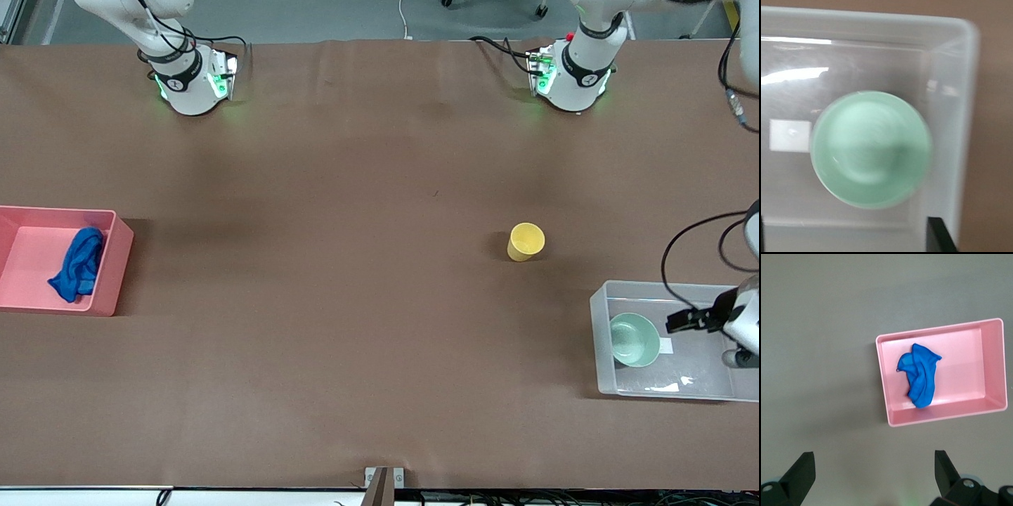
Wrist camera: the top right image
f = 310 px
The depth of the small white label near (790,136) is thirty-six centimetres.
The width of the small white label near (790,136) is five centimetres.
